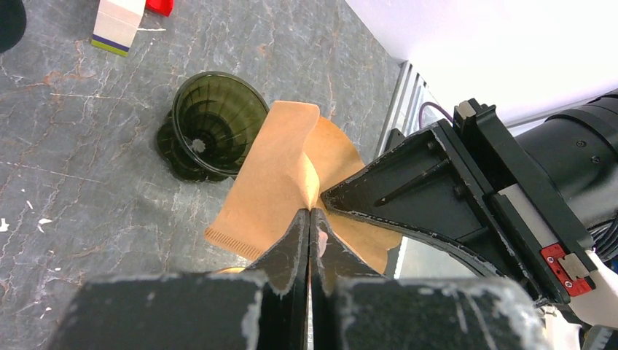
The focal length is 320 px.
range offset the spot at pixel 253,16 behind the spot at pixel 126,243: 16.1 centimetres.
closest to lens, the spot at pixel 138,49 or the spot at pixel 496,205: The spot at pixel 496,205.
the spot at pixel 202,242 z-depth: 34.8 centimetres.
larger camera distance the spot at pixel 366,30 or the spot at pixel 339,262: The spot at pixel 366,30.
